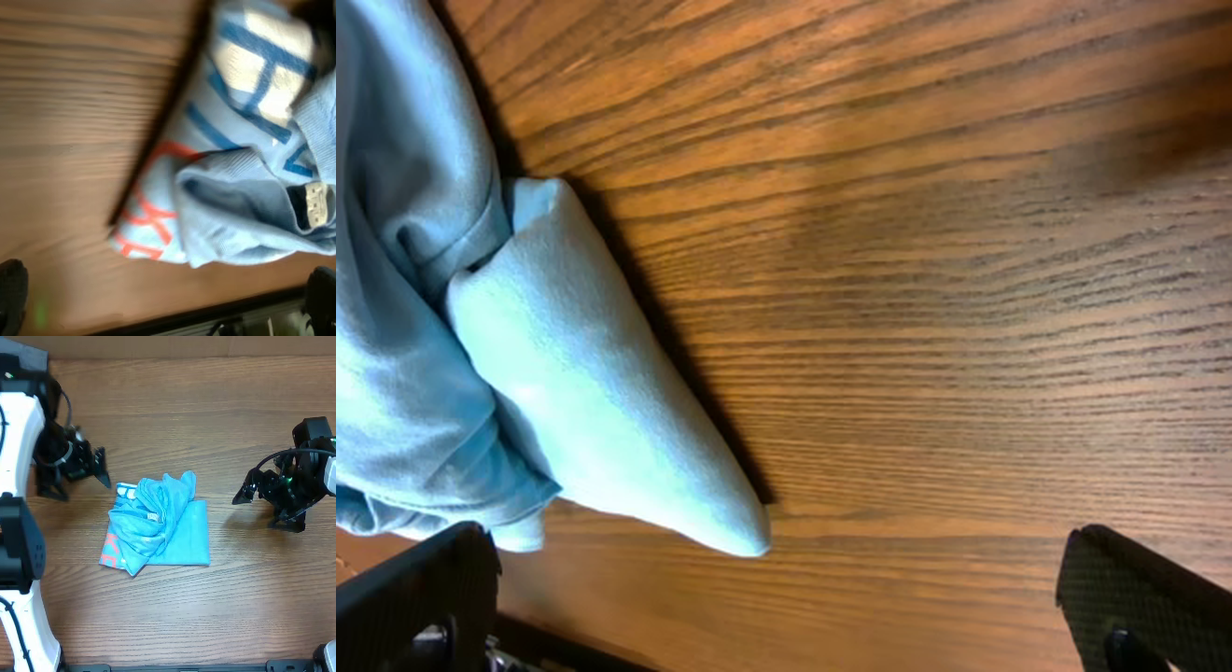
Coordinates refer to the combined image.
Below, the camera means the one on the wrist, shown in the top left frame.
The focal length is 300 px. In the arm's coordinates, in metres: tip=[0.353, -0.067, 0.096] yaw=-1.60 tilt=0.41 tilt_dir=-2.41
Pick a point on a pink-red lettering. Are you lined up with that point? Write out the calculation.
Pink-red lettering: at (163, 232)
Spot straight below the gripper: (112, 105)
Offset right in the image: about 0.021 m
Offset up in the image: about -0.089 m
Image right, in the arm's axes = (cos(yaw), sin(yaw)) = (cos(-1.60), sin(-1.60)) = (-0.029, -1.000)
Image up, in the arm's axes = (-sin(yaw), cos(yaw)) = (1.000, -0.029)
Move = offset right * image right + offset up * image up = 0.021 * (-0.029, -1.000) + (-0.089) * (1.000, -0.029) = (-0.090, -0.018) m
Target = tip + move = (0.353, -0.067) + (-0.090, -0.018) = (0.263, -0.085) m
Length of the move = sqrt((-0.090)^2 + (-0.018)^2) = 0.092 m
Lined up (within 0.02 m)? 0.092 >= 0.02, so no
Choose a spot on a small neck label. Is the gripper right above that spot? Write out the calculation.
Small neck label: at (315, 202)
Spot straight below the gripper: (112, 105)
Offset right in the image: about 0.104 m
Offset up in the image: about -0.048 m
Image right, in the arm's axes = (cos(yaw), sin(yaw)) = (cos(-1.60), sin(-1.60)) = (-0.029, -1.000)
Image up, in the arm's axes = (-sin(yaw), cos(yaw)) = (1.000, -0.029)
Move = offset right * image right + offset up * image up = 0.104 * (-0.029, -1.000) + (-0.048) * (1.000, -0.029) = (-0.051, -0.103) m
Target = tip + move = (0.353, -0.067) + (-0.051, -0.103) = (0.302, -0.170) m
Length of the move = sqrt((-0.051)^2 + (-0.103)^2) = 0.115 m
Lined up (within 0.02 m)? 0.115 >= 0.02, so no
